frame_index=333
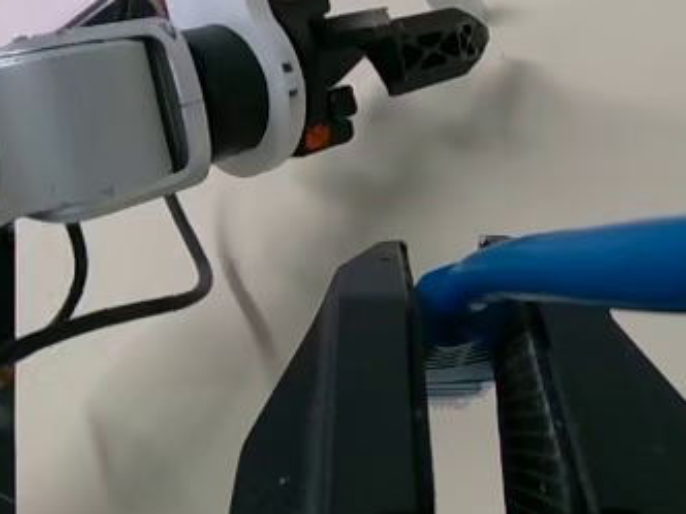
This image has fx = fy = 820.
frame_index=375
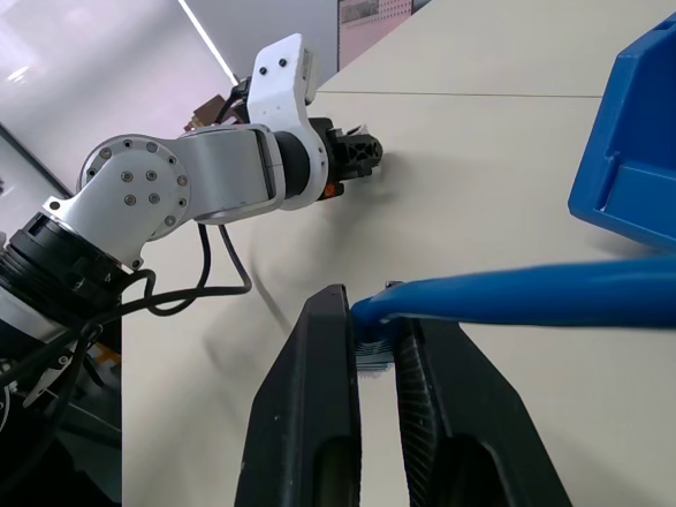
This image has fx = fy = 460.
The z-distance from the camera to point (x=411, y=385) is 7.2 centimetres.
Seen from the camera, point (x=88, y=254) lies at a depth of 23.5 centimetres.
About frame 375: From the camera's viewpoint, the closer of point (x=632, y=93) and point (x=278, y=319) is point (x=632, y=93).
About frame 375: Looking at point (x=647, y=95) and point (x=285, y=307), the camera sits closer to point (x=647, y=95).
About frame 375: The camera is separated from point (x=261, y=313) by 35.1 centimetres.
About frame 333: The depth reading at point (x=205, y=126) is 28.1 centimetres.
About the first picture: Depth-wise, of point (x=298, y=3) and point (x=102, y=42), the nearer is point (x=102, y=42).
